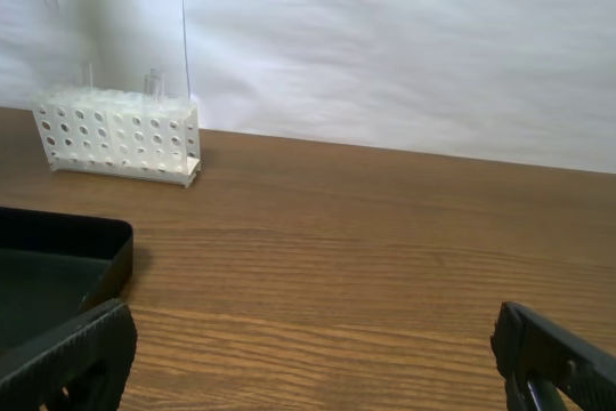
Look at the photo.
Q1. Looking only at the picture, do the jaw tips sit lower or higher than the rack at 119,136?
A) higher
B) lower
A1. B

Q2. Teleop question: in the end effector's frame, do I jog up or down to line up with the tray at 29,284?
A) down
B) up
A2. A

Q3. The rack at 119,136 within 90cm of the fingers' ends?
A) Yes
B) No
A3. A

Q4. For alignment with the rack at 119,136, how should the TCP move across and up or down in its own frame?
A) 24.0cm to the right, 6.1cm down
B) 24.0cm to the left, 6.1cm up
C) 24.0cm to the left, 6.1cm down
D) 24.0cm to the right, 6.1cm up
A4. C

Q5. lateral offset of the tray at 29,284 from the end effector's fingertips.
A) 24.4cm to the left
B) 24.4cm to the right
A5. A

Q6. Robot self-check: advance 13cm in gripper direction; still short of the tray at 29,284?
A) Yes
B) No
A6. A

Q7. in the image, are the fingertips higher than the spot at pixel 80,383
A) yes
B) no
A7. A

